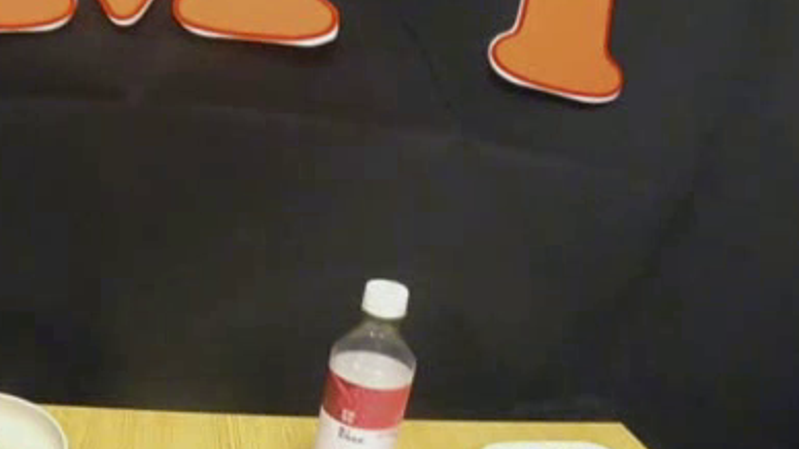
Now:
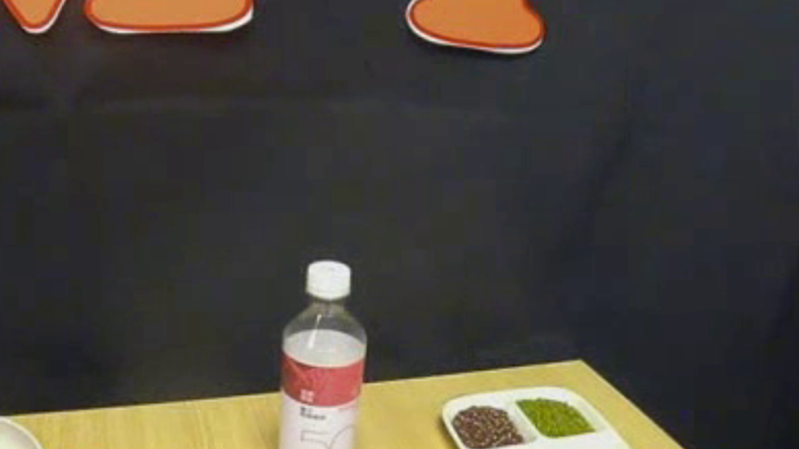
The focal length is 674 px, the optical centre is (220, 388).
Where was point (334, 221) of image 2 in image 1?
[391, 250]
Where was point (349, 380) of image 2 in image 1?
[392, 405]
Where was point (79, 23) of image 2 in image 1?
[165, 21]
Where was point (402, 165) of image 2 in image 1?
[468, 201]
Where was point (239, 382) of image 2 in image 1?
[276, 402]
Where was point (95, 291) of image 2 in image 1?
[144, 292]
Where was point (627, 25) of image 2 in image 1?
[703, 85]
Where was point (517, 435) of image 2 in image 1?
out of view
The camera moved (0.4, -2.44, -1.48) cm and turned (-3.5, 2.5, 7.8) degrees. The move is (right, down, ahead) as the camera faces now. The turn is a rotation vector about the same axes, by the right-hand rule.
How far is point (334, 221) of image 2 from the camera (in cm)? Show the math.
In image 1: (391, 250)
Lens distortion: too large to triangulate
Estimated depth: about 63.7 cm
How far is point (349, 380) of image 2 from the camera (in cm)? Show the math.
In image 1: (392, 405)
Lens distortion: small
Without the rotation = (392, 405) rotated by (3.5, -2.5, -7.8) degrees = (359, 343)
Shift in y = 343 - 380 = -37 px
Pixels from centre = 343 - 388 = -45 px
Depth = (focal length * move down - pixels from centre * move ahead) / shift = (674 * (-2.44) - (-45) * (-1.48)) / (-37) = (-1644.56 - 66.6) / (-37) = -1711.16 / (-37) = 46.2 cm
